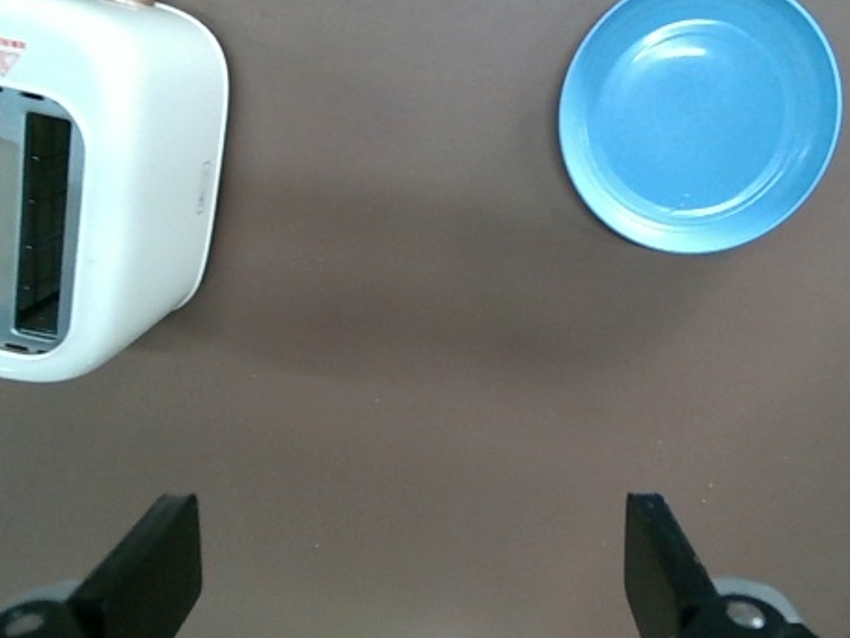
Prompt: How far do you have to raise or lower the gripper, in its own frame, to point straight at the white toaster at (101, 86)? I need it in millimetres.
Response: up: 121

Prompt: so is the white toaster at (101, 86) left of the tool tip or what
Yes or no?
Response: Yes

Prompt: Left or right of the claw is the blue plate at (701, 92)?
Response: right

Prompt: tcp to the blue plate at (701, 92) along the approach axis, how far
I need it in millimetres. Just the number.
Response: 374

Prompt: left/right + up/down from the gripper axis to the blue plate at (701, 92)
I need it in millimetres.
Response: right: 185, up: 134

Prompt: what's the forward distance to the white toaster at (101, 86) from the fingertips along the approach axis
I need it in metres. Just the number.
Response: 0.226

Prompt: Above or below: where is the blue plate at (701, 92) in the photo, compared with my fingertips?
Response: Above

